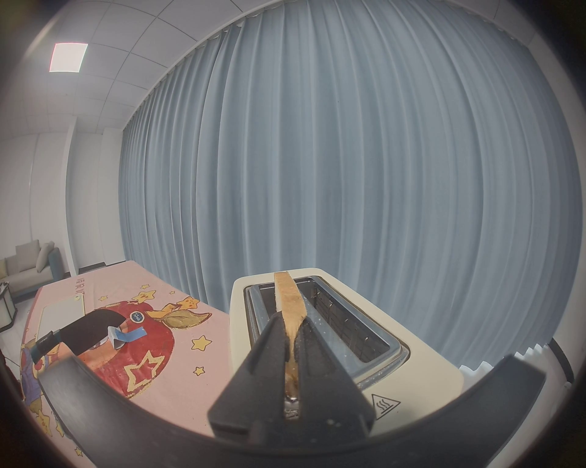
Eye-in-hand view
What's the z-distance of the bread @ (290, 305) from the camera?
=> It's about 9 centimetres away.
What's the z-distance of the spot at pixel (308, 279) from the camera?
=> It's about 20 centimetres away.
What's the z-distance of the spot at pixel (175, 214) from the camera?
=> It's about 118 centimetres away.
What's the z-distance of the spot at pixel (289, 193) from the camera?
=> It's about 75 centimetres away.
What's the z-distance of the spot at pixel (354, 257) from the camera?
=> It's about 67 centimetres away.
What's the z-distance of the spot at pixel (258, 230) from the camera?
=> It's about 86 centimetres away.
